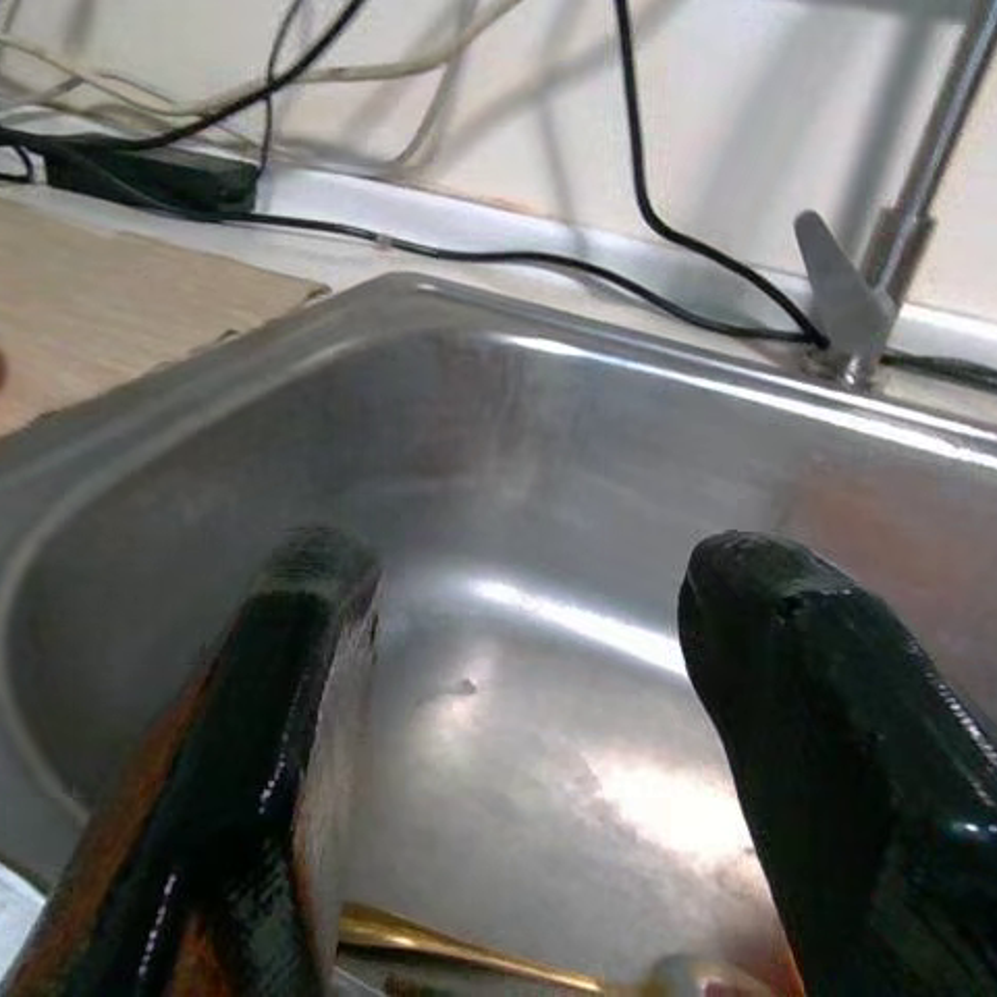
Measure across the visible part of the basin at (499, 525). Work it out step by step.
Actual span ~ 32.2 cm
Opposite edges: (434, 924), (535, 307)
Span in pixels = sqrt((535 - 434)**2 + (924 - 307)**2) = 625 px
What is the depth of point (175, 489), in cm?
31.2
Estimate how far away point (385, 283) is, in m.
0.491
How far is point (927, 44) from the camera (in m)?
0.437
